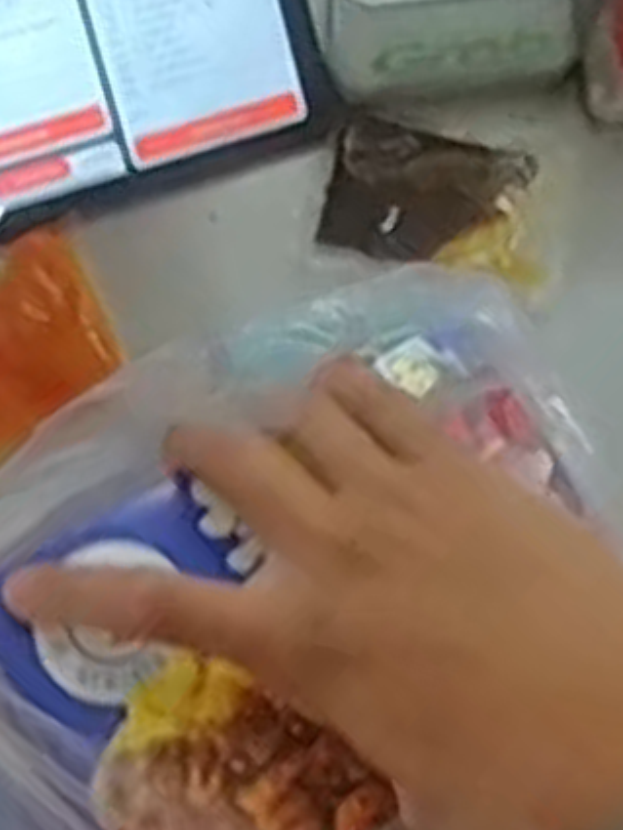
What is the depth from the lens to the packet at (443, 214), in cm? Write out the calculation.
Edge pixels: (317, 222), (545, 272)
Real size across the view ≈ 9.3 cm
Size in pixels = sqrt((545 - 317)^2 + (272 - 222)^2) = 233 px
Focal length ≈ 1530 px
Depth = focal length * real size / size in pixels = 1530 * 9.3 / 233 = 61.1 cm
